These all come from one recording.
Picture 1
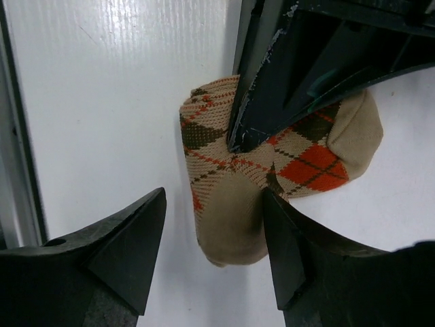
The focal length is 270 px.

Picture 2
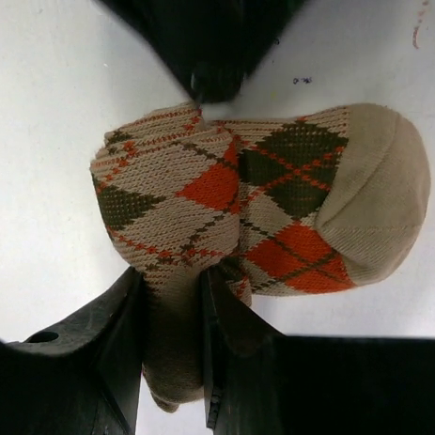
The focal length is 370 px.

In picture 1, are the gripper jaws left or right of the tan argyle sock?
left
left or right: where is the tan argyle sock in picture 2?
right
